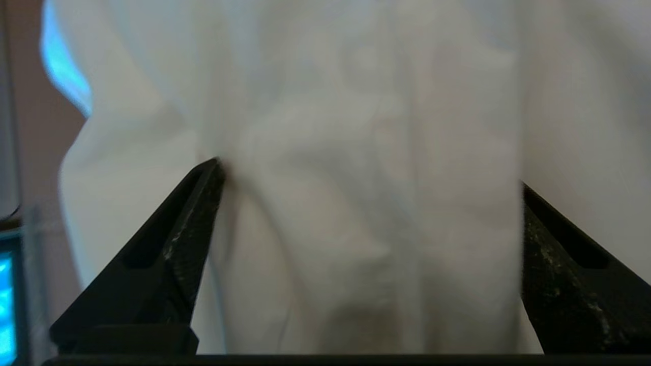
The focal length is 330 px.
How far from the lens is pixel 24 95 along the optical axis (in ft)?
4.845

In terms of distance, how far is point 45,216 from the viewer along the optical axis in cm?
129.5

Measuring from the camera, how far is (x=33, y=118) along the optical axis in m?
1.450

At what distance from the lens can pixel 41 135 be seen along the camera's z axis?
4.693 ft

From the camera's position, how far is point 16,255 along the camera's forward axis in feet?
4.060

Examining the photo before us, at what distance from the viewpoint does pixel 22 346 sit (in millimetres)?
1132

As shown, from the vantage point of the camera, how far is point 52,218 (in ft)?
4.278

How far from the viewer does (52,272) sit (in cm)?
122.5
